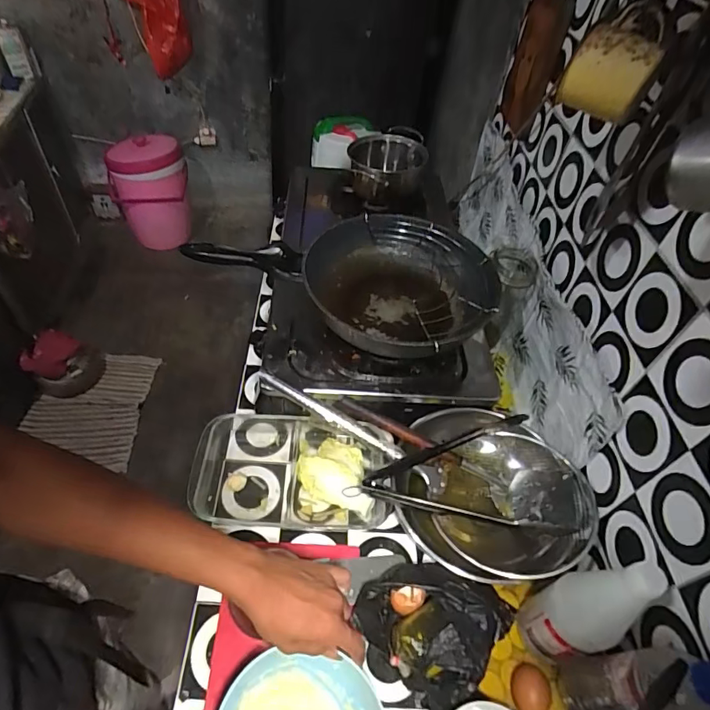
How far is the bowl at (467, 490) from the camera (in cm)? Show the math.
Edges: (395, 509), (598, 511)
Real span: about 28.8 cm
Span in the image = sqrt((598 - 395)^2 + (511 - 509)^2) = 203 px
Focal length: about 460 px
Depth = focal length * real span / span in the image = 460 * 28.8 / 203 = 65.3 cm
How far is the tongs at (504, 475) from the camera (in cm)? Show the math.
Edges: (362, 480), (583, 523)
Real span: about 30.9 cm
Span in the image = sqrt((583 - 362)^2 + (523 - 480)^2) = 225 px
Depth = focal length * real span / span in the image = 460 * 30.9 / 225 = 63.2 cm
